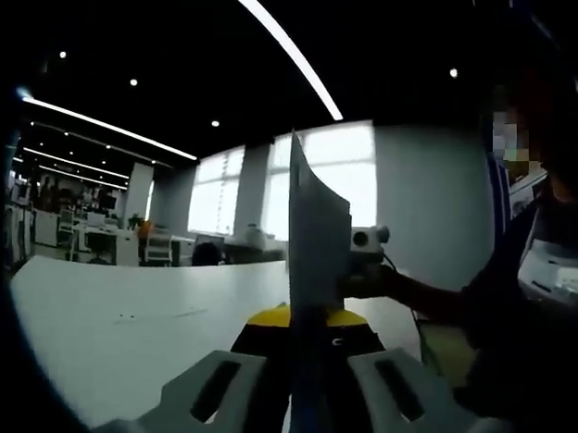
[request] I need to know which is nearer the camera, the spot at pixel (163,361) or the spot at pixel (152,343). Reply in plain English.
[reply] The spot at pixel (163,361) is closer.
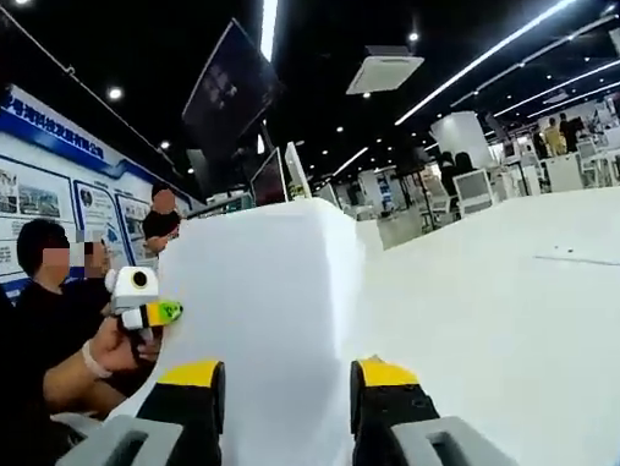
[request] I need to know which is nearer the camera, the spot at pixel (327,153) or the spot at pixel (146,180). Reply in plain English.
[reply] The spot at pixel (146,180) is closer.
